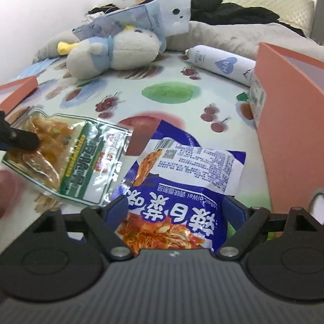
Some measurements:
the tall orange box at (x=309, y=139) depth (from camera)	98 mm
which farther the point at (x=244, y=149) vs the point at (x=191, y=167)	the point at (x=244, y=149)
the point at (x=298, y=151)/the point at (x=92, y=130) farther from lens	the point at (x=92, y=130)
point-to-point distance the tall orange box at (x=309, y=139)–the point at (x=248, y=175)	95 mm
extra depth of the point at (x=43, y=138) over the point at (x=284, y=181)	35 mm
